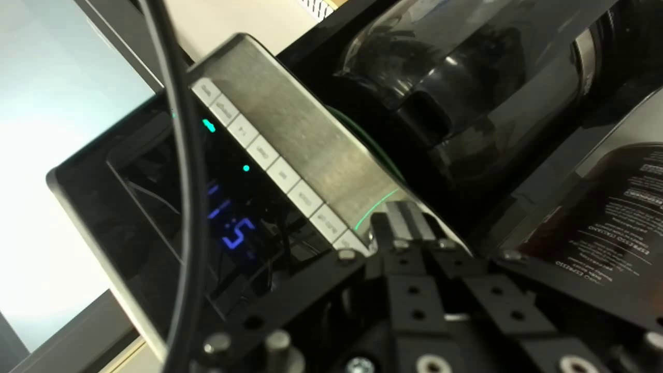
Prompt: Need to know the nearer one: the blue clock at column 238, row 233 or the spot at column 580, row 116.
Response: The blue clock at column 238, row 233.

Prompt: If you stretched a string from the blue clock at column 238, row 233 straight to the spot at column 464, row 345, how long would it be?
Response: About 11.8 cm.

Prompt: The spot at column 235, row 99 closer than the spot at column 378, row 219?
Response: Nope.

